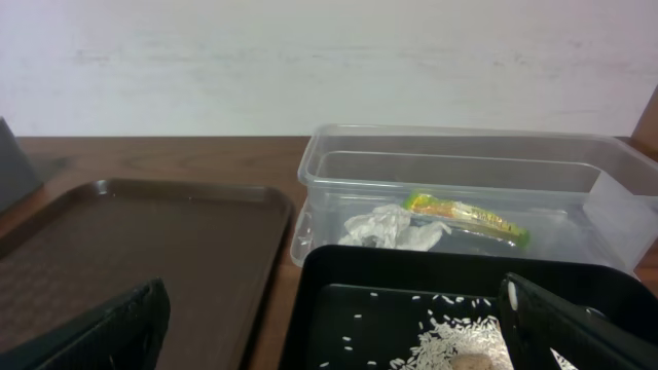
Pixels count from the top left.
What's the horizontal offset of the brown tray at (126, 231) from the tool tip in this view?
A) 23.0 centimetres to the right B) 23.0 centimetres to the left
-> B)
What is the projected distance from the fingertips to the brown tray at (126, 231) along the approach direction?
A) 24.9 centimetres B) 35.8 centimetres C) 51.4 centimetres
-> A)
